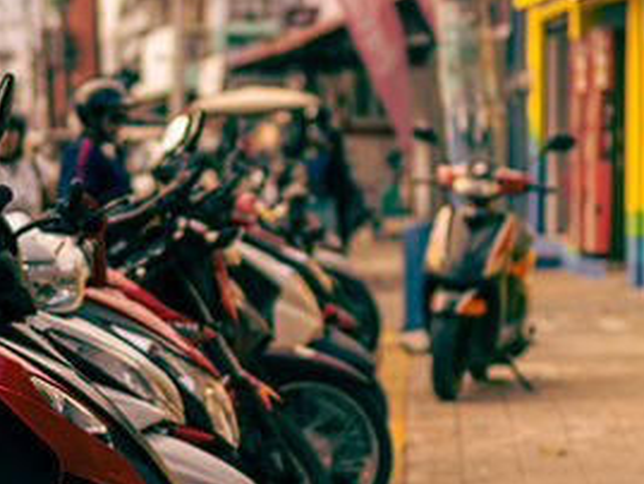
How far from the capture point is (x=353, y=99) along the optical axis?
3780cm

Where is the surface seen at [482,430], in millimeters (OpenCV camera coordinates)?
(809, 954, 8887)

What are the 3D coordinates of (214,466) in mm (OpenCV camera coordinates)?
(-255, 532, 4105)

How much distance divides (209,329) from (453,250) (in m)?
4.14

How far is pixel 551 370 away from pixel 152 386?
22.3 feet

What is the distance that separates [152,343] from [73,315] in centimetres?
23

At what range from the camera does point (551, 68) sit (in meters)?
20.8

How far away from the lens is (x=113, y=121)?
8.64 meters

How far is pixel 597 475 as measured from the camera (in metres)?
7.55

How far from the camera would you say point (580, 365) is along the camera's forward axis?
10.9 meters

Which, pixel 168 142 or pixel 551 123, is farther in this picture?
pixel 551 123

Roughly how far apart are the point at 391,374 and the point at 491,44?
3.01m

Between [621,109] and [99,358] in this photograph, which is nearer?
[99,358]

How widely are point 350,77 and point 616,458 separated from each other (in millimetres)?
30405

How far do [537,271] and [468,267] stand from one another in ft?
31.8

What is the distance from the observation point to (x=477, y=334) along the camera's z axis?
31.8 ft

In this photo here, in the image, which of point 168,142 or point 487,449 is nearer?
point 168,142

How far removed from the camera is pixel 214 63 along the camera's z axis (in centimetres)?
4176

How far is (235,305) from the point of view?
6.02 meters

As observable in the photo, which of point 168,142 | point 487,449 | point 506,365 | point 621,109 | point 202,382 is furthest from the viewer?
point 621,109

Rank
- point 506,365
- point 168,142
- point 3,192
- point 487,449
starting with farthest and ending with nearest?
point 506,365 > point 487,449 > point 168,142 > point 3,192

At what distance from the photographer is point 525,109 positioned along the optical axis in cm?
2402

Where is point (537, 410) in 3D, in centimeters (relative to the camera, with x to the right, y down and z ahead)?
(114, 90, 935)
